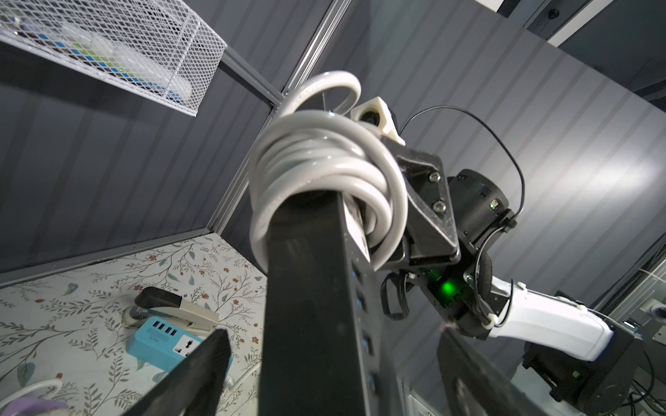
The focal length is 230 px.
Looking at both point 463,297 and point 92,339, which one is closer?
point 463,297

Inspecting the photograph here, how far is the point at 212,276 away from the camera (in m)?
0.604

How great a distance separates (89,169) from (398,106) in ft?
2.249

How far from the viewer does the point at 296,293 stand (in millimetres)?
73

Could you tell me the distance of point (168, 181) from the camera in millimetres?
536

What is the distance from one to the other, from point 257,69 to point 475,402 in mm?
659

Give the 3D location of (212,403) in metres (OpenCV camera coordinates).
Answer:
(-0.043, 0.066, 0.083)

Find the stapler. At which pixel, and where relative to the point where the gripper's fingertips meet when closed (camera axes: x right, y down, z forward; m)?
[180,310], offset (-0.276, 0.124, 0.328)

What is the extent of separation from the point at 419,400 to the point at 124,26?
975 mm

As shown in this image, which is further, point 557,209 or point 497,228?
point 557,209

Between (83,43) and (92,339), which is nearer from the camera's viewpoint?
(83,43)

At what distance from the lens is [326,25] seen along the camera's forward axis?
672mm

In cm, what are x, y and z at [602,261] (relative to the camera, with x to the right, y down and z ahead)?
(68.8, 12.9, 59.5)

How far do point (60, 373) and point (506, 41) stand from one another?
1.048 meters

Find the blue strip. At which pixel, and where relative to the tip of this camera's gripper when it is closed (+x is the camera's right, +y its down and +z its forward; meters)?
(162, 345), offset (-0.273, 0.155, 0.277)

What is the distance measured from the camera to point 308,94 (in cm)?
11.8

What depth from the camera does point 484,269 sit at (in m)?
0.239

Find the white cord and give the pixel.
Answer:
(317, 159)

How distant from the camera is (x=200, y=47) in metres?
0.290

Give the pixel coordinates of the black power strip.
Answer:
(306, 306)

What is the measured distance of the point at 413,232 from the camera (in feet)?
0.443
